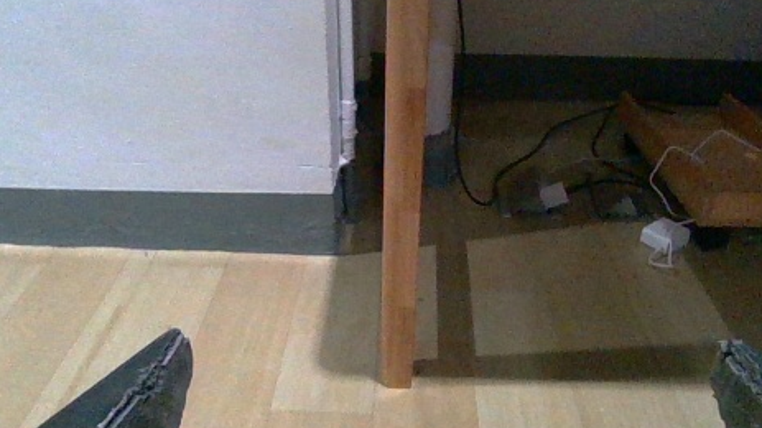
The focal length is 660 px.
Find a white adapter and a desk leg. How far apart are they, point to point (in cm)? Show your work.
White adapter: at (665, 236), depth ≈ 105.5 cm
Desk leg: at (413, 5), depth ≈ 58.0 cm
Difference across the image ≈ 47.2 cm
Depth difference = 105.5 - 58.0 = 47.5 cm
Total distance = √(difference across the image² + depth difference²) = √(47.2² + 47.5²) = 67.0 cm
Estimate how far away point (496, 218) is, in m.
1.145
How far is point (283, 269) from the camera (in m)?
1.018
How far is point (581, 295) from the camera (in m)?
0.964
